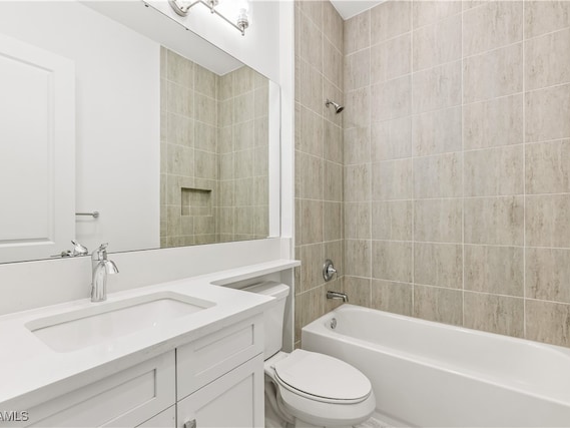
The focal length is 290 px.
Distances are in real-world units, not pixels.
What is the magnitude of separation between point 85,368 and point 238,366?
442 millimetres

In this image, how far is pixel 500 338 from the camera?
174 cm

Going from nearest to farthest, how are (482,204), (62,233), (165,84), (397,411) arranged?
(62,233)
(165,84)
(397,411)
(482,204)

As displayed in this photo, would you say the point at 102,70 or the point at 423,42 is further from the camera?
the point at 423,42

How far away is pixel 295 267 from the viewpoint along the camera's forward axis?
70.0 inches

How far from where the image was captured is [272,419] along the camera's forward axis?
1.48 meters

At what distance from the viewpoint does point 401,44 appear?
2.15m

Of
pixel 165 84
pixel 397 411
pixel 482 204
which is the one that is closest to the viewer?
pixel 165 84

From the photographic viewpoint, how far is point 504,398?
50.4 inches

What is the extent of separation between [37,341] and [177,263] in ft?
2.01

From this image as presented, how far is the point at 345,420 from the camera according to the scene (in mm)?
1159

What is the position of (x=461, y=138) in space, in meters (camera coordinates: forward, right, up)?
(1.91, 1.14, 0.49)

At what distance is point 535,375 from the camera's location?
1624 mm

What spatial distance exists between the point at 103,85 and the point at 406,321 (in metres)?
2.15

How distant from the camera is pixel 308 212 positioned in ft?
6.31

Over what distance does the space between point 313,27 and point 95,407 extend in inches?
89.4

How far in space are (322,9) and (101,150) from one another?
1878 millimetres

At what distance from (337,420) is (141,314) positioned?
87 centimetres

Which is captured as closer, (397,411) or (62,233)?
(62,233)

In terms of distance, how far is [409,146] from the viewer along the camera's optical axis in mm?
2104

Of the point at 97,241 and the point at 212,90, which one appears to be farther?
the point at 212,90

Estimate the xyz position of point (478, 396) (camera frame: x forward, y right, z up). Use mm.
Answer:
(1339, 876, -827)

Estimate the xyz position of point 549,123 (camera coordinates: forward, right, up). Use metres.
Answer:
(1.66, 1.48, 0.50)
